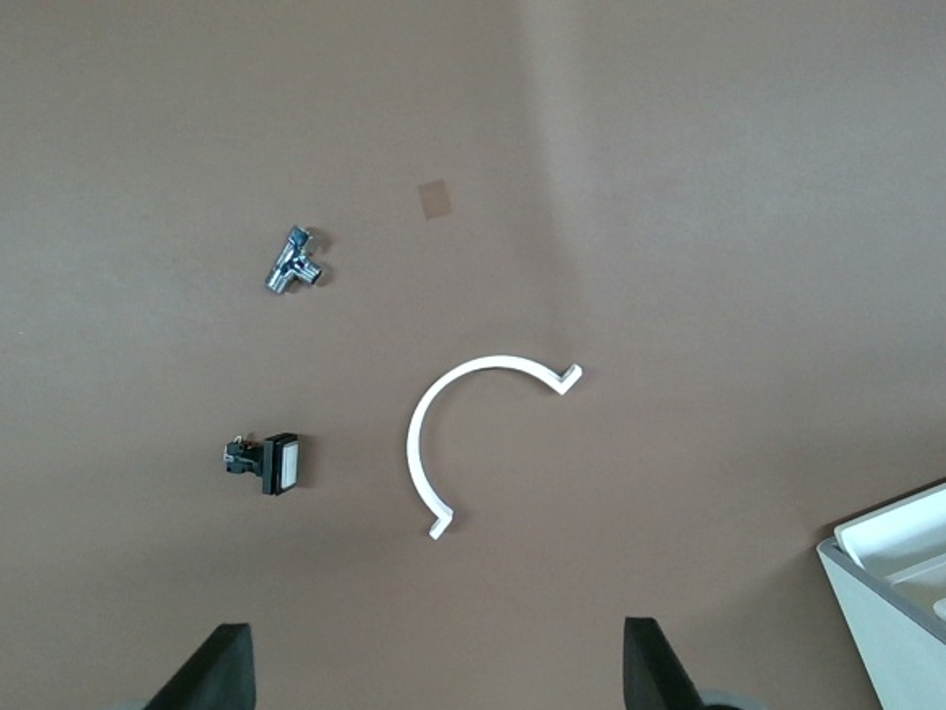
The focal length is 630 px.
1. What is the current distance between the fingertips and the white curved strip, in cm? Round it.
40 cm.
